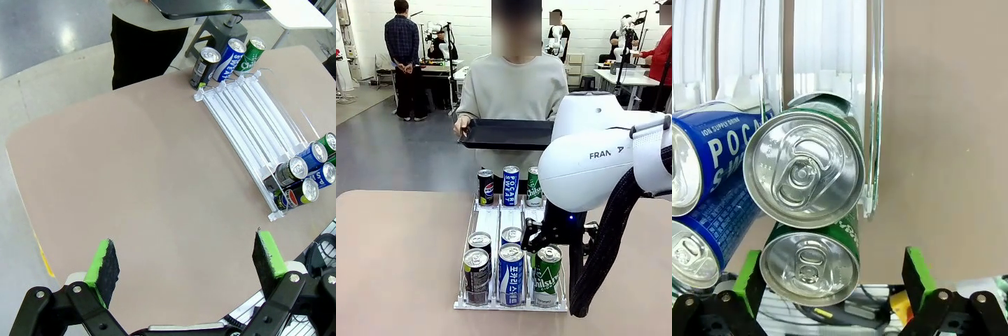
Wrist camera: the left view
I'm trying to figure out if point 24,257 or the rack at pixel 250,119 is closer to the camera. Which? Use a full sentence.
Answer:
Between the rack at pixel 250,119 and point 24,257, the nearer to the camera turns out to be the rack at pixel 250,119.
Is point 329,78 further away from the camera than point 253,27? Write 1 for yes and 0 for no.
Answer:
0
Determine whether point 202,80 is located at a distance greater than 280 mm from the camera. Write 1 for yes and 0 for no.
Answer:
1
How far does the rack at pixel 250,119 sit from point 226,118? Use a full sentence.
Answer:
The actual distance between point 226,118 and the rack at pixel 250,119 is close to 76 mm.
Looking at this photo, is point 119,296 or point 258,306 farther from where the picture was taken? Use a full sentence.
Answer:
Of the two, point 119,296 and point 258,306, the farther is point 258,306.
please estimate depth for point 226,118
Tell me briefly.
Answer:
In camera coordinates, point 226,118 has a depth of 645 mm.
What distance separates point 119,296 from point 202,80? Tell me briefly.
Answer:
The distance of point 119,296 from point 202,80 is about 550 mm.
